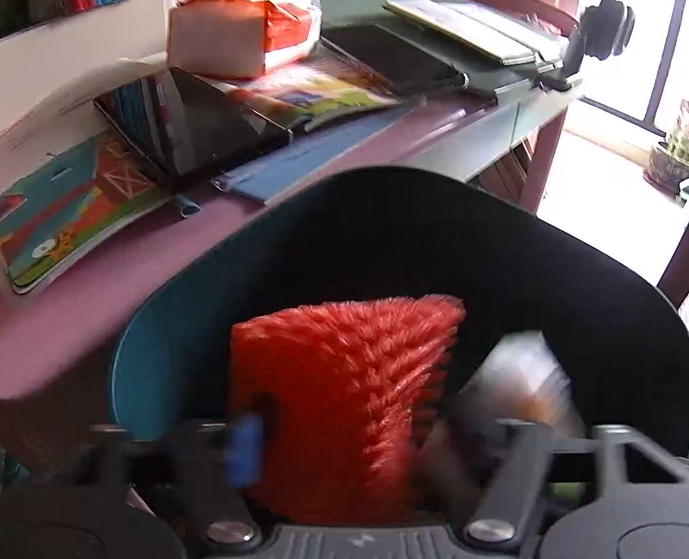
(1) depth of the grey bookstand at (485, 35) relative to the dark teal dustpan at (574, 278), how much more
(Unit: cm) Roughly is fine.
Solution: 23 cm
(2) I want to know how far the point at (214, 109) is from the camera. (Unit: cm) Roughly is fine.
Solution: 26 cm
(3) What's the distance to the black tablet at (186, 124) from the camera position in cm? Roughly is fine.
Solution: 24 cm
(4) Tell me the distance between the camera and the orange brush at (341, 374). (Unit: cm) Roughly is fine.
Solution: 13 cm
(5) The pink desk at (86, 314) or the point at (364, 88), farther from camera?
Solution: the point at (364, 88)
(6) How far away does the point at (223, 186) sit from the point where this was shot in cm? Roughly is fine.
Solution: 23 cm
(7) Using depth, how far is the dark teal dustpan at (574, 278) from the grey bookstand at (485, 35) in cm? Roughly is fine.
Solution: 38 cm
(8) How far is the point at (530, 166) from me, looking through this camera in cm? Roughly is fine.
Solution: 109 cm
